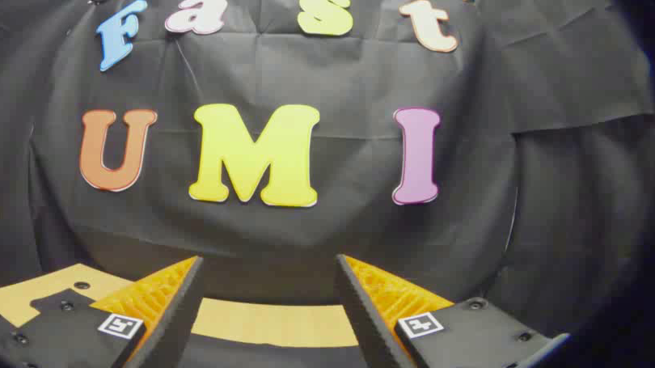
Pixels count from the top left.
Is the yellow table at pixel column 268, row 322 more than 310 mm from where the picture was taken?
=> yes
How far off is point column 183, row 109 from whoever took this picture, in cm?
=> It's 64.1 cm away.
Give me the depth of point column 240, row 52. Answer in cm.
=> It's 67.2 cm away.
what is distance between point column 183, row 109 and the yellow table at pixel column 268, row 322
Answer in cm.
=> Estimated: 73.2 cm.
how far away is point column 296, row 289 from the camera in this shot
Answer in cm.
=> I'd say 70.1 cm.
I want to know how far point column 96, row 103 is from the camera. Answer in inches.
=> The camera is 22.0 in from point column 96, row 103.
